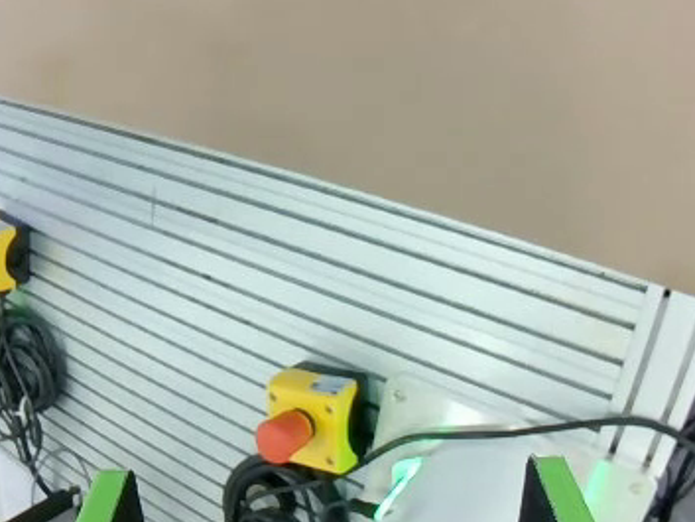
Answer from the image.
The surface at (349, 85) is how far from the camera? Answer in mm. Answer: 418 millimetres, roughly.
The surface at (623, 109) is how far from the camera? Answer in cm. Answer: I'd estimate 34.4 centimetres.
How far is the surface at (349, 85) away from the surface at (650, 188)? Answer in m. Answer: Close to 0.183 metres.
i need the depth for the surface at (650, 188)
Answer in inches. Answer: Roughly 13.6 inches from the viewpoint.
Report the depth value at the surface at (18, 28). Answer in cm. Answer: Around 55.9 centimetres.
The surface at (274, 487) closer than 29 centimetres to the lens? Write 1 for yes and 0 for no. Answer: 0
